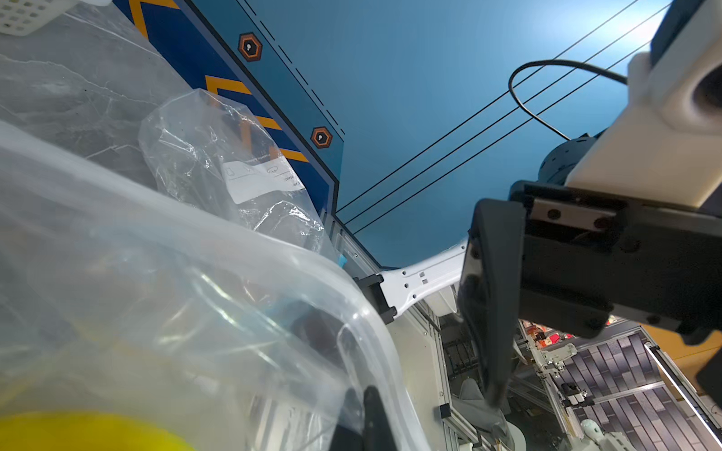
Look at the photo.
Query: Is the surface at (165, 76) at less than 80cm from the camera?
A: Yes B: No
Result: A
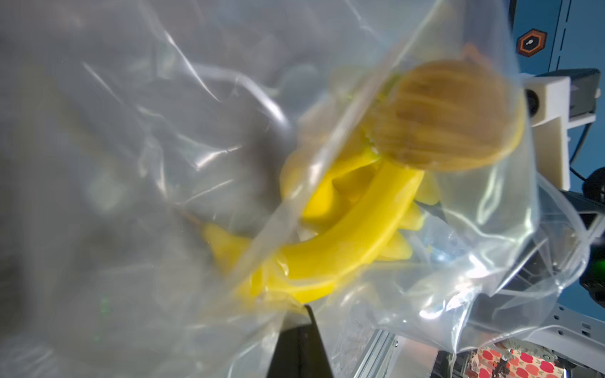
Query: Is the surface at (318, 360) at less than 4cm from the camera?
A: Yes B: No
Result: B
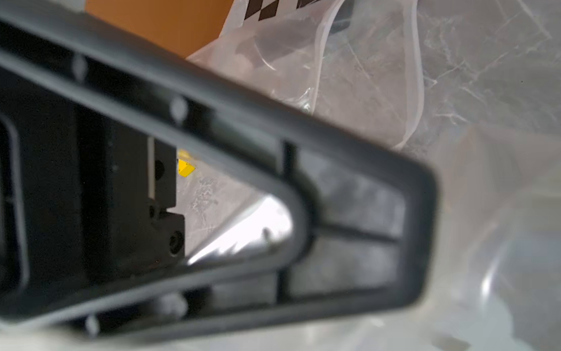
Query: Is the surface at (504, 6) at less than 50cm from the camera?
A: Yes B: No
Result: A
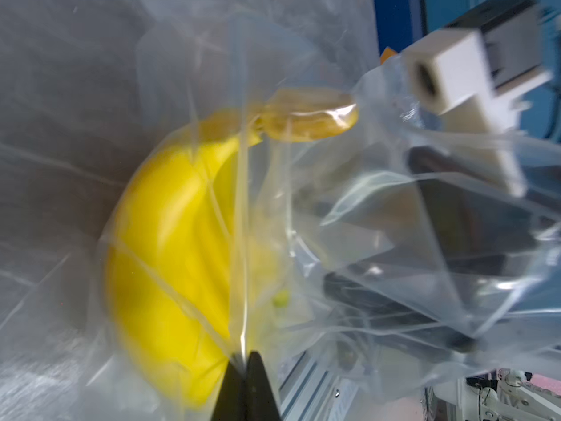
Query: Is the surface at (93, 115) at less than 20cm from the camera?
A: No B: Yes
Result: B
